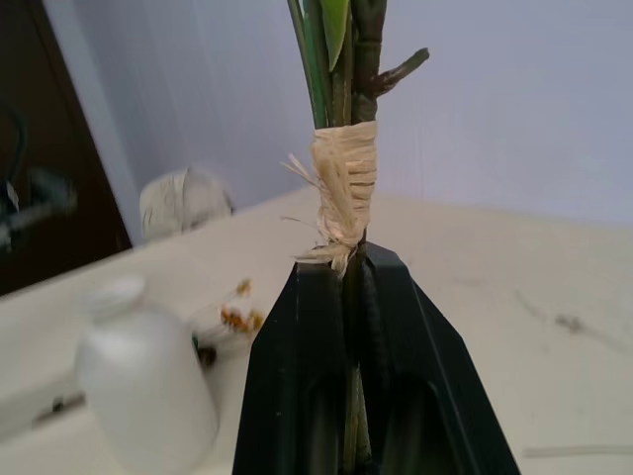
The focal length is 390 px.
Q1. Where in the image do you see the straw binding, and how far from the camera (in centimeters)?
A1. (343, 187), 8.4 centimeters

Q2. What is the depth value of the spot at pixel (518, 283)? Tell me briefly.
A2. Measured from the camera, the spot at pixel (518, 283) is 43.2 centimeters away.

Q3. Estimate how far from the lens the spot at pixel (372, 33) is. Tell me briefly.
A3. The spot at pixel (372, 33) appears at a camera distance of 7.8 centimeters.

